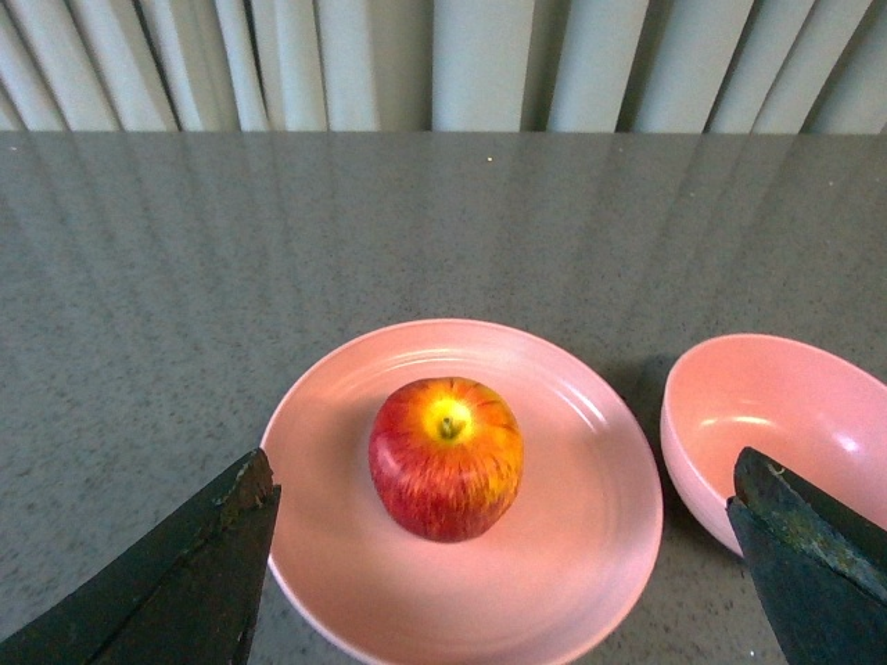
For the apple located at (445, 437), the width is 6.5 cm.
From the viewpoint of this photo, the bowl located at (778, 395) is 31.1 cm away.
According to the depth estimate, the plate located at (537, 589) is 24.9 cm from the camera.
